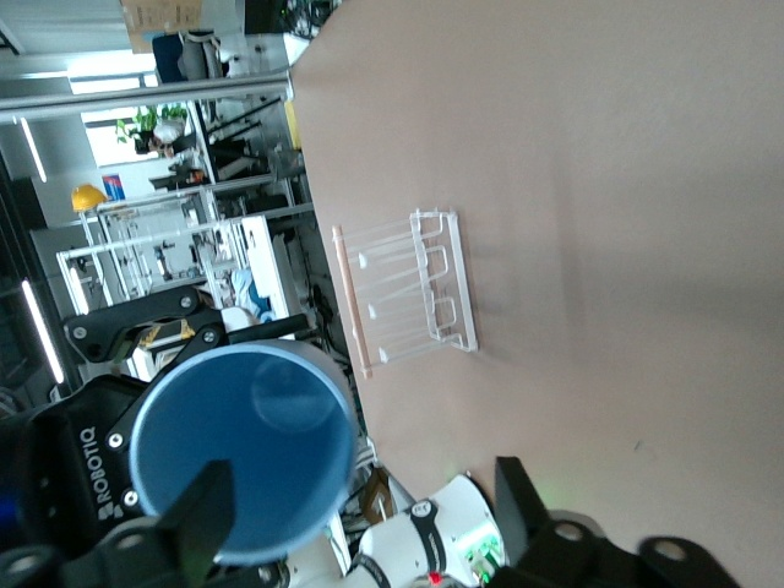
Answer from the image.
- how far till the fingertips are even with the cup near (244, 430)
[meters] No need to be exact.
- Looks like 0.04 meters.
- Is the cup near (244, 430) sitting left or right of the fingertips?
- Easy: left.
